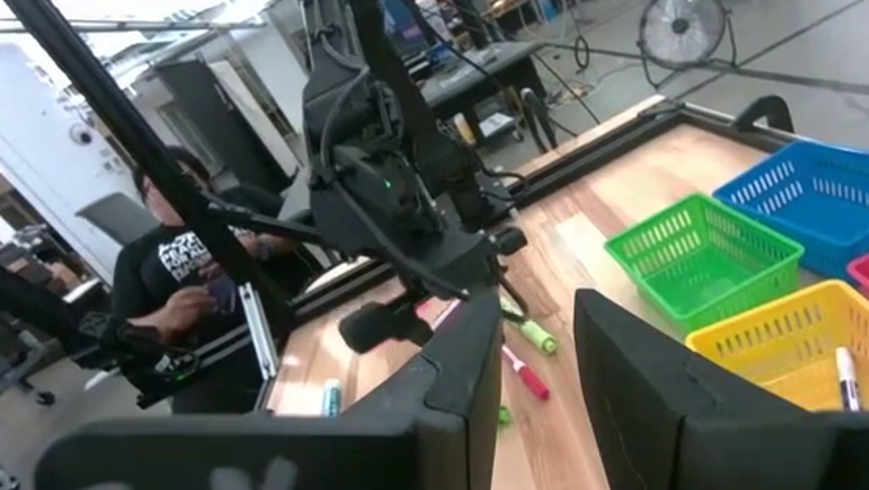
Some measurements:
Poking the small yellow slotted plastic bin seen at [774, 343] so it moves toward the image's vertical centre line: right or left side? right
To get the small yellow slotted plastic bin seen at [774, 343] out of the picture by the shortest sideways route, do I slide it right or left? right
